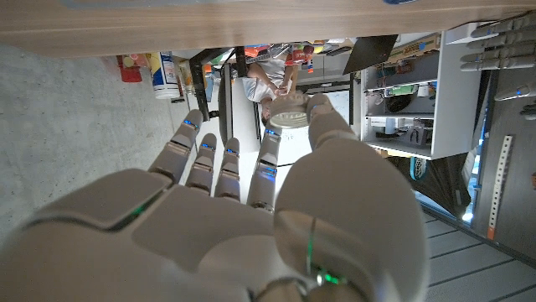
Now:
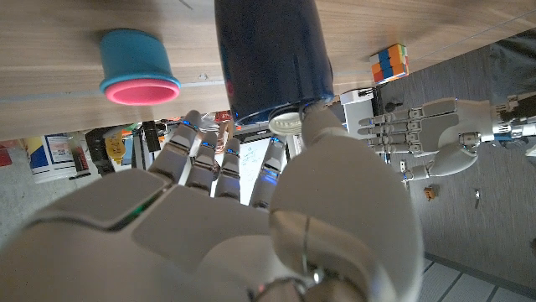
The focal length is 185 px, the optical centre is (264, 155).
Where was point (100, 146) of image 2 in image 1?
[198, 71]
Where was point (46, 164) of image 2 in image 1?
[162, 83]
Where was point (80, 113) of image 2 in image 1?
[205, 26]
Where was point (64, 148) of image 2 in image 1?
[172, 72]
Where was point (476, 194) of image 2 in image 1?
out of view
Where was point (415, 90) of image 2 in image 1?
out of view
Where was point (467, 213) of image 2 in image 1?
out of view
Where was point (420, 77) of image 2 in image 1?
out of view
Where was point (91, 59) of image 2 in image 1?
out of view
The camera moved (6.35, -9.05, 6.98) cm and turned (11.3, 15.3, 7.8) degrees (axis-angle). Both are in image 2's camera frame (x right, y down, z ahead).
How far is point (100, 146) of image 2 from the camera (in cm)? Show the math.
In image 1: (198, 71)
Lens distortion: small, but non-square pixels can throw off triangulation
Depth ≈ 63.6 cm
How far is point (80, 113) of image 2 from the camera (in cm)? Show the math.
In image 1: (205, 26)
Lens distortion: small, but non-square pixels can throw off triangulation
Depth ≈ 35.3 cm
